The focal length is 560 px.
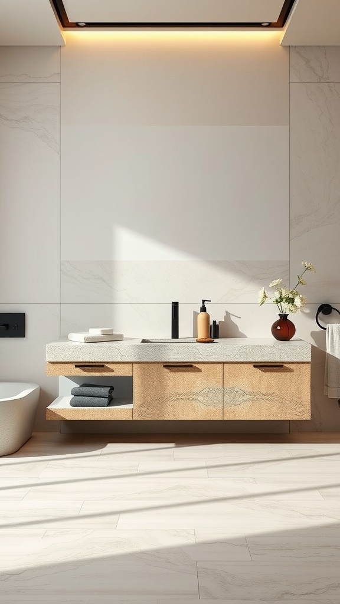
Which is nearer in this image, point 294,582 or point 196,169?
point 294,582

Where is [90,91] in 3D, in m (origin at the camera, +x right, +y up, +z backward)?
(-0.55, 1.44, -3.80)

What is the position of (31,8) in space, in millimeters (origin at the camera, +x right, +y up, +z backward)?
(-826, 1753, -3314)

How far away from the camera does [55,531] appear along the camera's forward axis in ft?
7.57

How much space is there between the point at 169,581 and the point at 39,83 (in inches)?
127

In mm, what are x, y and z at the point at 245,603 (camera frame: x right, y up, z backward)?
(244, -978, -1799)

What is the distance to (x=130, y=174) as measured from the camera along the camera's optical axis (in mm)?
3803

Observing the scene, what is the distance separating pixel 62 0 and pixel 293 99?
5.32 feet

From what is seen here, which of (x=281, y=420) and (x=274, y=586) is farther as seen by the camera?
(x=281, y=420)

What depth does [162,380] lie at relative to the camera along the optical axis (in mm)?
3381

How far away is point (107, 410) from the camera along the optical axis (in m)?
3.37

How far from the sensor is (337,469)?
10.1 ft

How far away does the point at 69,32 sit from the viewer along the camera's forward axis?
378 cm

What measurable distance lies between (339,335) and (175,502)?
1.69 meters

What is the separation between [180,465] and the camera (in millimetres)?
3160

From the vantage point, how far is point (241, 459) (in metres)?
3.27

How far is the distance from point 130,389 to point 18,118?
200cm

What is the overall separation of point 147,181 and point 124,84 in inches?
26.9

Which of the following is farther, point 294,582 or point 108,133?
point 108,133

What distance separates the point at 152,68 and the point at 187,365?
2.04m

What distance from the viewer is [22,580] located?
193 centimetres
